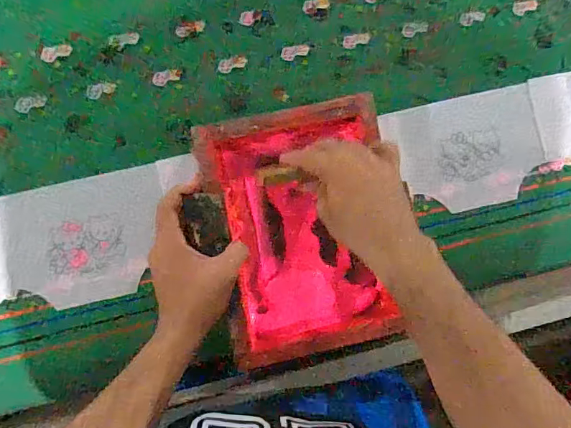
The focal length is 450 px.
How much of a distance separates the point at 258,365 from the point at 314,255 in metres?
0.141

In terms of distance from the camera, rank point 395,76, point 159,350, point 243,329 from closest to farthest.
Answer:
point 159,350
point 243,329
point 395,76

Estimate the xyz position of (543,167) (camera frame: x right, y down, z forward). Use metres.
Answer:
(0.335, -0.060, 0.582)

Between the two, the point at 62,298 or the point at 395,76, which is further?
the point at 395,76

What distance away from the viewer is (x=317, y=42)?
560 mm

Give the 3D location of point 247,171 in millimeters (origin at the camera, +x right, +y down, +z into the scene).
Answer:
(-45, -49, 526)

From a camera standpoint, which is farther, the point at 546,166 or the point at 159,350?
the point at 546,166

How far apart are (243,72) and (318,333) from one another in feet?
1.066

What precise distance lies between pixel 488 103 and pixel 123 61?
1.513ft

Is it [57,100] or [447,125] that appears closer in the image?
[57,100]

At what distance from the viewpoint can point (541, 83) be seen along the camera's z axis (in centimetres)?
59.0

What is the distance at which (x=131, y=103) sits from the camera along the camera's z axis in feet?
1.759

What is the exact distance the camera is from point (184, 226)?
18.34 inches

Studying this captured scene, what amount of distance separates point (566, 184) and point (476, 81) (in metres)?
0.179

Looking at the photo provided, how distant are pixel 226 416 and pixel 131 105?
0.363 metres

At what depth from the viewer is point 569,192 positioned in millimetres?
586

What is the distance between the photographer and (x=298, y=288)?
0.538 meters

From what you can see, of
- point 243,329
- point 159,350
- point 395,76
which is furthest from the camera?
point 395,76

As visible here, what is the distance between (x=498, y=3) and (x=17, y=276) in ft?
2.255

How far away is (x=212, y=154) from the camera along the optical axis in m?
0.509

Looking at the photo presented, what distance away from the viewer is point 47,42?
524mm

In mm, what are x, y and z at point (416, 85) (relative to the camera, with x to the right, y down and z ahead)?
(169, -165, 575)

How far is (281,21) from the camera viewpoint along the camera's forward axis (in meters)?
0.551
